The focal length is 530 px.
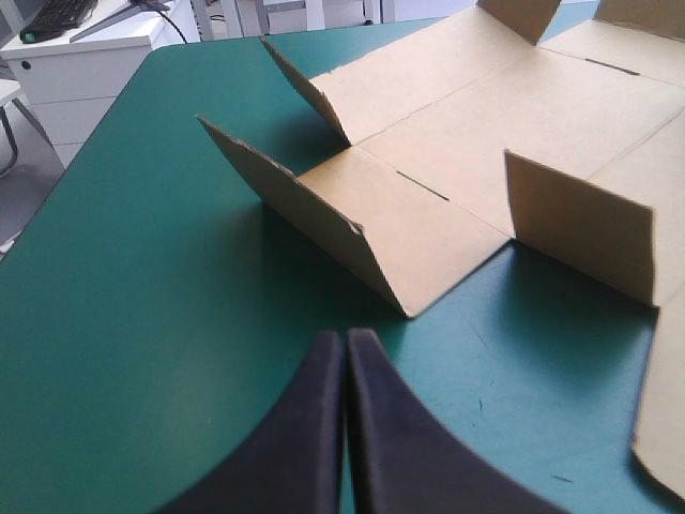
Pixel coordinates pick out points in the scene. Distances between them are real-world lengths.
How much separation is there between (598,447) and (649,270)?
0.104 metres

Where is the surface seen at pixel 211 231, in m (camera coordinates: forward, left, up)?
(0.425, 0.102, -0.001)

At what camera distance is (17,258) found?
1.398ft

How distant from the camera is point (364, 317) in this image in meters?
0.342

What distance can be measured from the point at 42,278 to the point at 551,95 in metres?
0.479

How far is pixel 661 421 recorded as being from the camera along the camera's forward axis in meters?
0.271

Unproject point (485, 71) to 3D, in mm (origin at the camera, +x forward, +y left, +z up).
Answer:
(575, -159, 173)

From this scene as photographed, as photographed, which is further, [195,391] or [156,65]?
[156,65]

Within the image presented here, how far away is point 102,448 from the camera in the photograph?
29.4 cm

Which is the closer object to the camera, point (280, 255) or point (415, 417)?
point (415, 417)

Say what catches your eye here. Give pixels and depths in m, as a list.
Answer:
- teal-green cover (162,322): 0.357 m

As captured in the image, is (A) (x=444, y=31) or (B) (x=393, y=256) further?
(A) (x=444, y=31)

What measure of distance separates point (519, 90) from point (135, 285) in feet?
1.334

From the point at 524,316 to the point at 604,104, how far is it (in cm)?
27.7

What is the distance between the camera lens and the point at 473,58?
594 mm

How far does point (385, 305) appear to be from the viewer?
347 millimetres

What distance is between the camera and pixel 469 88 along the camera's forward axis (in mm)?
554

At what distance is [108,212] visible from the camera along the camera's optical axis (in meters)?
0.459
